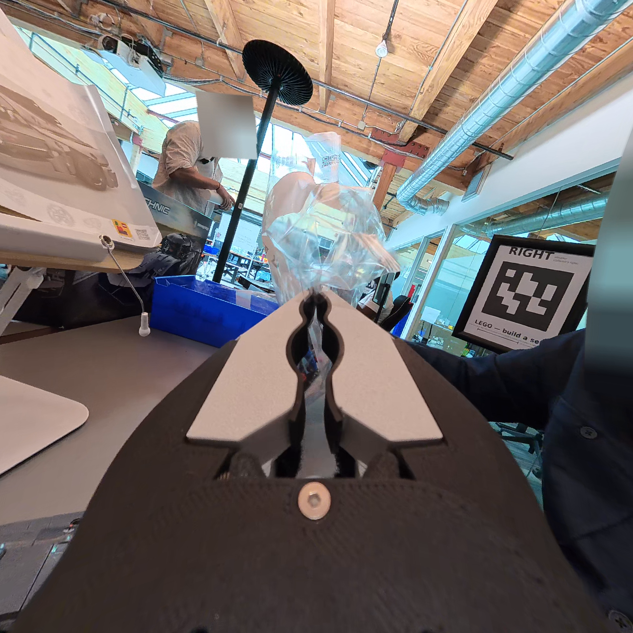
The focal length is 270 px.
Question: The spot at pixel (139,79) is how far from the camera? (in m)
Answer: 3.565

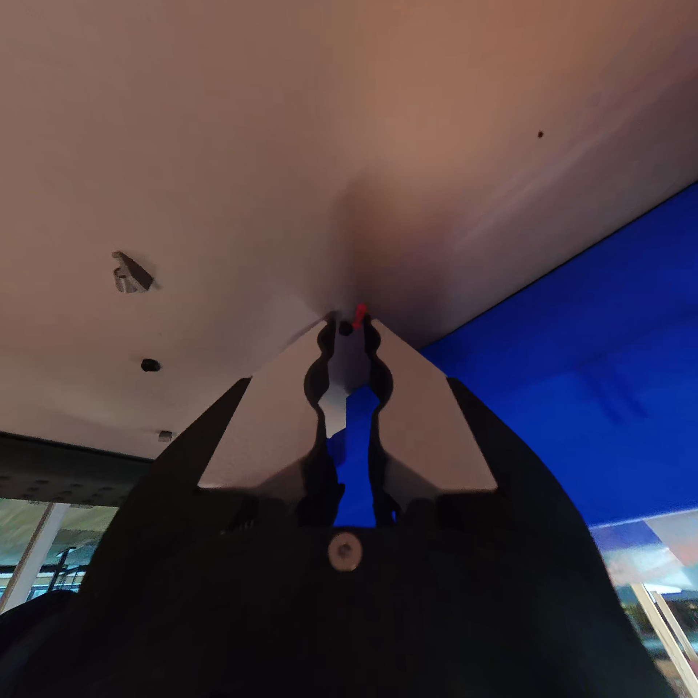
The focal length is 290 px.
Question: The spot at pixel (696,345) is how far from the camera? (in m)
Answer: 0.091

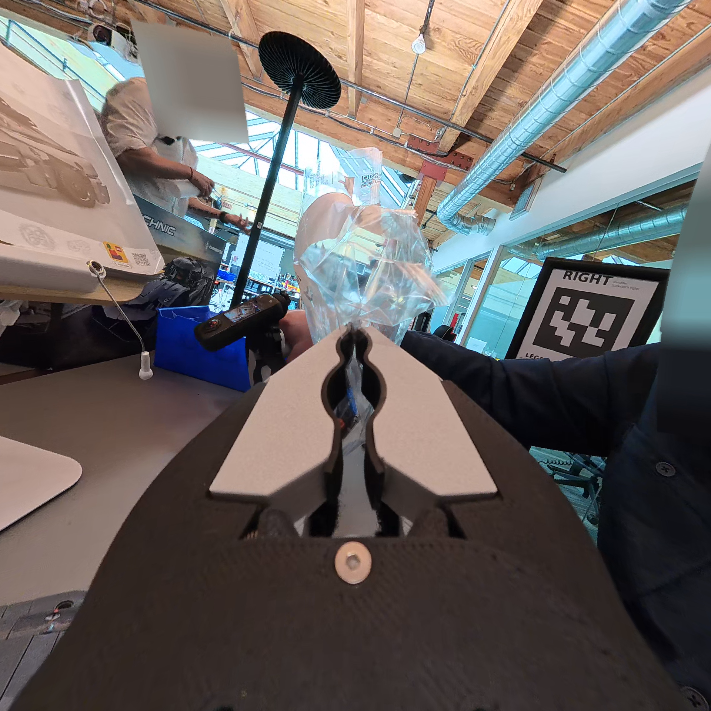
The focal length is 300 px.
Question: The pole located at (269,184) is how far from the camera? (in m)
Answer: 1.512

